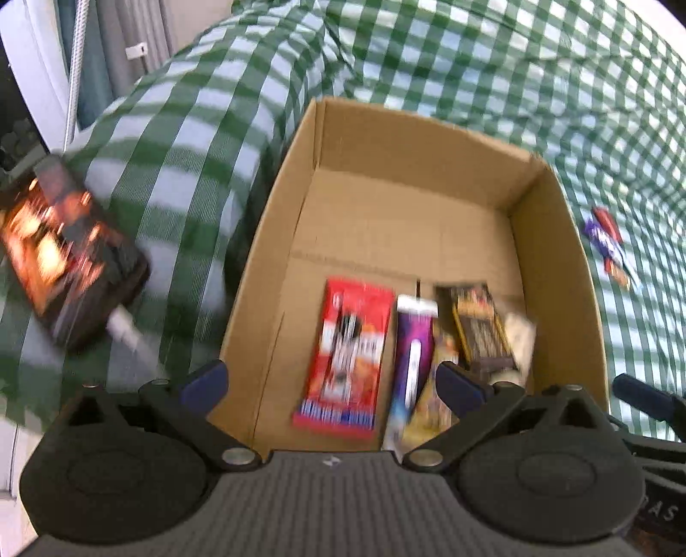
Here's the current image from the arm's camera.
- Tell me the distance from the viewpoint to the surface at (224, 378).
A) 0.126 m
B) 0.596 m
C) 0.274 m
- A) 0.126 m
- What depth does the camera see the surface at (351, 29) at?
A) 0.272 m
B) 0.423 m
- B) 0.423 m
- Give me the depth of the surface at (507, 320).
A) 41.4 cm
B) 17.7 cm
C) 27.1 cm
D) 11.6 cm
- C) 27.1 cm
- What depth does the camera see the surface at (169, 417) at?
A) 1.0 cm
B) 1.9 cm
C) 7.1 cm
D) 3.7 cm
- C) 7.1 cm
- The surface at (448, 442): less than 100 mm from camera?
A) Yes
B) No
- A) Yes
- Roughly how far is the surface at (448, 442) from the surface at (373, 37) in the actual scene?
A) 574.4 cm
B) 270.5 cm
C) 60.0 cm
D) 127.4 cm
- C) 60.0 cm
